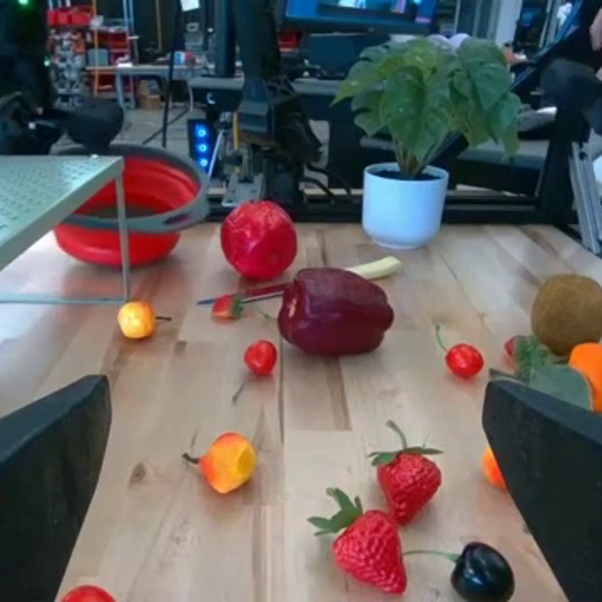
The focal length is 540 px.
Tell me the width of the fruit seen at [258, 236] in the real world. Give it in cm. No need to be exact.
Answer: Around 8 centimeters, I'd say.
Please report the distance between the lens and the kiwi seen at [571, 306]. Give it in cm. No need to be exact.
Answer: Its depth is about 42 centimeters.
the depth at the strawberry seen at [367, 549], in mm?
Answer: Roughly 238 millimeters.
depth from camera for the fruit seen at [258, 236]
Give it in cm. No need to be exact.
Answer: Close to 53 centimeters.
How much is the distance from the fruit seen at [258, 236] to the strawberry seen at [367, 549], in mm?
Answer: About 345 millimeters apart.
